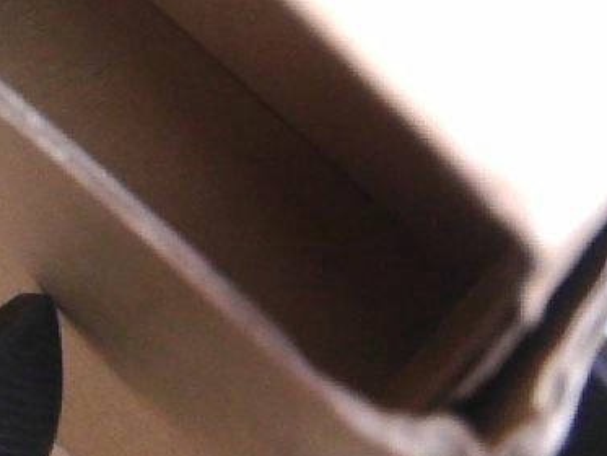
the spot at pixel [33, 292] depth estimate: 12.1 centimeters.
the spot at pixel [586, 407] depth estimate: 10.1 centimeters.
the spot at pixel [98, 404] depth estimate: 14.5 centimeters.
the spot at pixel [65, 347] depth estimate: 13.2 centimeters.
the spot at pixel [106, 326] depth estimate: 10.7 centimeters.
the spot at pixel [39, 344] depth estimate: 11.0 centimeters.
